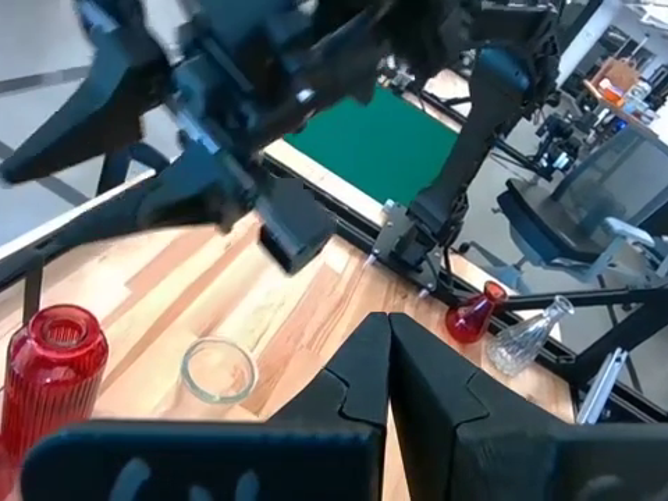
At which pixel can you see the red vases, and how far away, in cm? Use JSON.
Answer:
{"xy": [57, 365], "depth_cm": 25.4}

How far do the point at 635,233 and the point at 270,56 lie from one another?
229.7 cm

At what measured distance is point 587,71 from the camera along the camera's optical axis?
4.664 metres

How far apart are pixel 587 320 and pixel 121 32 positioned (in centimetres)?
325.6

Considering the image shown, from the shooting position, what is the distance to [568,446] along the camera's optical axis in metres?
0.035

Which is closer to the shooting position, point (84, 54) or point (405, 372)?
point (405, 372)

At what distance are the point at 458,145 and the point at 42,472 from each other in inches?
24.19

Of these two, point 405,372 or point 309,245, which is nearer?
point 405,372

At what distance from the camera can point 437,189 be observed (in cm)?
67.5

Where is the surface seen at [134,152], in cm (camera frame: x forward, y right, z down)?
(63.9, -27.8, -13.7)

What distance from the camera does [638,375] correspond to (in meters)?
2.733

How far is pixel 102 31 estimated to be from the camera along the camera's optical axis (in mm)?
207

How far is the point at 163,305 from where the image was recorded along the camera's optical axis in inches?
20.28

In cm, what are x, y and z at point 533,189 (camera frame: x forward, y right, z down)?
(248.2, 112.0, -33.9)

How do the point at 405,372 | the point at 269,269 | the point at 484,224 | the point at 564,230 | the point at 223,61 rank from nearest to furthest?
the point at 405,372 < the point at 223,61 < the point at 269,269 < the point at 564,230 < the point at 484,224

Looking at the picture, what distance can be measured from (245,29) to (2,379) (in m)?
0.380

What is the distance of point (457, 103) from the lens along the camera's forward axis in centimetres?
175.9

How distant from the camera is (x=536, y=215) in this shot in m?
2.223
